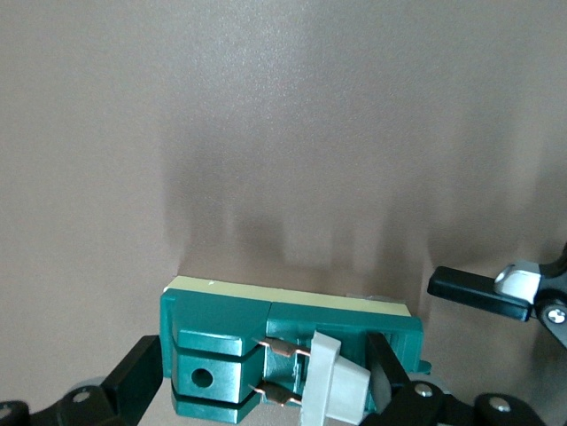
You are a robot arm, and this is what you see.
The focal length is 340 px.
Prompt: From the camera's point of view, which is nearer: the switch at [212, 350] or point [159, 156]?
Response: The switch at [212, 350] sits closer.

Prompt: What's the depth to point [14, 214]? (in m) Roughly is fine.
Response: Approximately 0.18 m.

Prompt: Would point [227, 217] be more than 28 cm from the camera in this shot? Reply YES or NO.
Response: NO

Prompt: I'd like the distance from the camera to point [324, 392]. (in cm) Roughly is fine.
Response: Looks like 13 cm.

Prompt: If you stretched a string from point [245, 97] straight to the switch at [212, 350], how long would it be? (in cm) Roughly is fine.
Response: approx 11 cm

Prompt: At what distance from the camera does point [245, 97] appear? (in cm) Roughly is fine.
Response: Around 16 cm.

